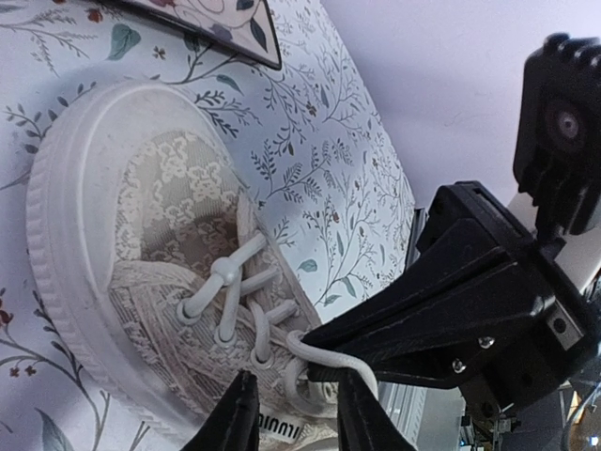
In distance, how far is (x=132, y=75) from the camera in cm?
15.0

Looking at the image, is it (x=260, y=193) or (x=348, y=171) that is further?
(x=348, y=171)

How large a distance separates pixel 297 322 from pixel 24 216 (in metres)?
0.120

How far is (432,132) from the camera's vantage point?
0.563 meters

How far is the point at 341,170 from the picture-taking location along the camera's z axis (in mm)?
341

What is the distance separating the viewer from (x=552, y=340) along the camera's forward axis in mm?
88

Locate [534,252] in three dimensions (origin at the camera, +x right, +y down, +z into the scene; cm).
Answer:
(9.1, 1.2, 10.0)

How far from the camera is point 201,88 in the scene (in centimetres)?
19.4

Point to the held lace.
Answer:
(338, 361)

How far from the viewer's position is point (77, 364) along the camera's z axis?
9.7cm

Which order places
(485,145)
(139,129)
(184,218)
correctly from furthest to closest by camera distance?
(485,145) > (184,218) > (139,129)

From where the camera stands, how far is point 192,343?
9.3 centimetres

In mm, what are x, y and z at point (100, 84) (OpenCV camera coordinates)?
(-101, -70, 132)

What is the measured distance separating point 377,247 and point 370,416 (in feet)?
1.053

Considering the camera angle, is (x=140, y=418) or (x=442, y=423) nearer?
(x=140, y=418)

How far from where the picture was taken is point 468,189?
0.127 m

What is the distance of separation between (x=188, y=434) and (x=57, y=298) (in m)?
0.068

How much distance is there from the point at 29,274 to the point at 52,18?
12.9cm
